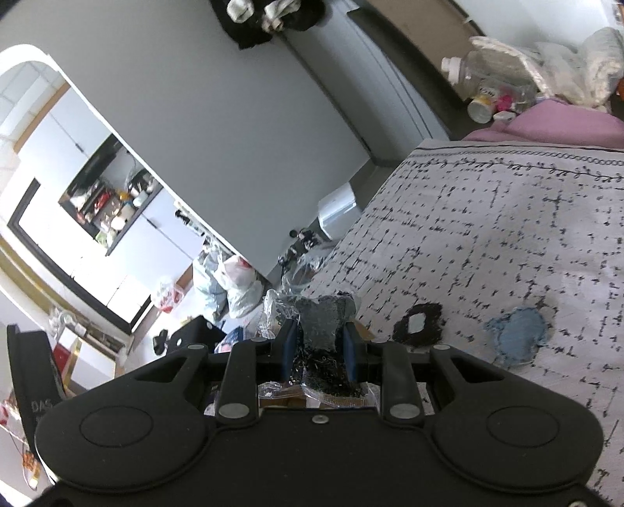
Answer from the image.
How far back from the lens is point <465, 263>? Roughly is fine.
0.34 m

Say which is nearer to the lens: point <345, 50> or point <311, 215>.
Point <345, 50>

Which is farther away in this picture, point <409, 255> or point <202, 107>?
Point <202, 107>

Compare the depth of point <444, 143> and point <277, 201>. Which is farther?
Point <277, 201>

